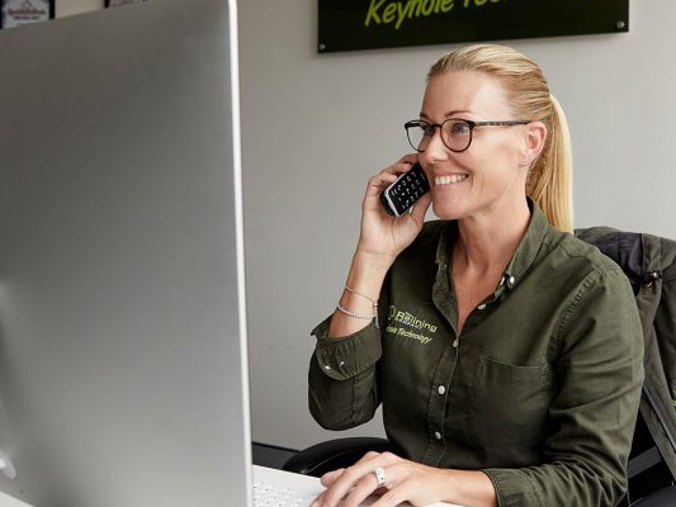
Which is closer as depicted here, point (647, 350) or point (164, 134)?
point (164, 134)

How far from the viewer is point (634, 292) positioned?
5.62ft

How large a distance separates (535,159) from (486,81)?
0.21 m

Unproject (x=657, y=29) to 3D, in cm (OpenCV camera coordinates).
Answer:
(102, -72, 298)

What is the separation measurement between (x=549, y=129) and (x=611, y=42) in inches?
60.6

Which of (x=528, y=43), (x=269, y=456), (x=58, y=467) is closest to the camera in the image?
(x=58, y=467)

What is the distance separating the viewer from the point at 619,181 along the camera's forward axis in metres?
3.08

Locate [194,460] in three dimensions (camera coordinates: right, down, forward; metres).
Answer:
(-0.11, 0.17, 0.79)

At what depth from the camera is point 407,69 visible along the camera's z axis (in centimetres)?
355

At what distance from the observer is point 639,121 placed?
9.93ft

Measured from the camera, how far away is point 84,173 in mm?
822

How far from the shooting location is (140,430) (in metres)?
0.82

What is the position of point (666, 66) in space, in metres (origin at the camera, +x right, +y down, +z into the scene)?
(1.05, -0.60, 2.97)

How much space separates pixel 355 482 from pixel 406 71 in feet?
8.31

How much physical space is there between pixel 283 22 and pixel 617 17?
1418 mm

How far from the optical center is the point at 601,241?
1797mm

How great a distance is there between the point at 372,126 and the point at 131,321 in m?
2.92

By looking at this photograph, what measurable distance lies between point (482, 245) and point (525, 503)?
0.50 m

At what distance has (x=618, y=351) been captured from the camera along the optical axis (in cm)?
147

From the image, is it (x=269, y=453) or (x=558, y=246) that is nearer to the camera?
(x=558, y=246)

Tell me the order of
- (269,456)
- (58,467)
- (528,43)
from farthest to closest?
(269,456), (528,43), (58,467)

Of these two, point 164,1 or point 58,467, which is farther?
point 58,467

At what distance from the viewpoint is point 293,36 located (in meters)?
3.87
